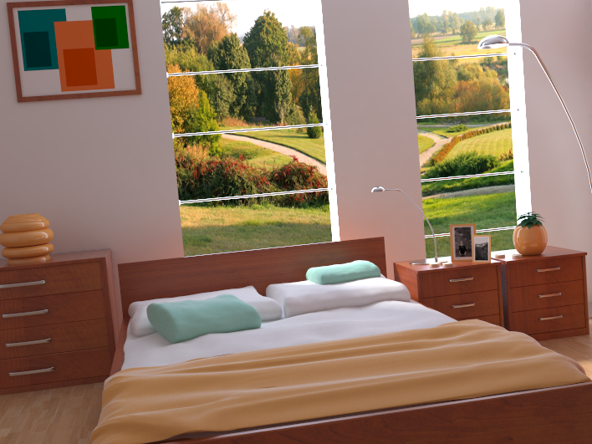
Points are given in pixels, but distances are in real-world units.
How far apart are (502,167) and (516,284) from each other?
272 cm

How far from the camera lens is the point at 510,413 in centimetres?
209

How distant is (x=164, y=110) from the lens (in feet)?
13.3

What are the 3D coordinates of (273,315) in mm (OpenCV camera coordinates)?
(-101, 426, 3374)

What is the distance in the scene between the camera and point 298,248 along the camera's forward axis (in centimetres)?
397

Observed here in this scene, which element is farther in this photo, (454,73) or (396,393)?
(454,73)

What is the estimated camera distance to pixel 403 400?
2.09 m

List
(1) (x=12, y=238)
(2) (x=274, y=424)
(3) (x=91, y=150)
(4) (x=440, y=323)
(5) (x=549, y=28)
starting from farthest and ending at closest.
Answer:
1. (5) (x=549, y=28)
2. (3) (x=91, y=150)
3. (1) (x=12, y=238)
4. (4) (x=440, y=323)
5. (2) (x=274, y=424)

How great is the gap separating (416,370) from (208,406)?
670 mm

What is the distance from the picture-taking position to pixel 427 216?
20.9ft

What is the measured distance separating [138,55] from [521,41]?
2.23 metres

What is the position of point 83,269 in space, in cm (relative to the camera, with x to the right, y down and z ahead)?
(-104, 23, 362)

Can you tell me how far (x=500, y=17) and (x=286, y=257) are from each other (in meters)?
3.39

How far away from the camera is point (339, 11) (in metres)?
4.19

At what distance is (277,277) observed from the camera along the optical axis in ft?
13.0

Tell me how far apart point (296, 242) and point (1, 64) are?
309 cm

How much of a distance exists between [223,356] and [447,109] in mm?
4224

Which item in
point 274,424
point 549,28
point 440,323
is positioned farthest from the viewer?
point 549,28

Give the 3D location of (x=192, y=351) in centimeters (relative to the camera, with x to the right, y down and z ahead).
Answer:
(-40, 50, 284)

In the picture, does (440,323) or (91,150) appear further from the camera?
(91,150)

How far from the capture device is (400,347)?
2550 mm

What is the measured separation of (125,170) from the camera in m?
4.02

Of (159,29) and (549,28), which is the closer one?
(159,29)
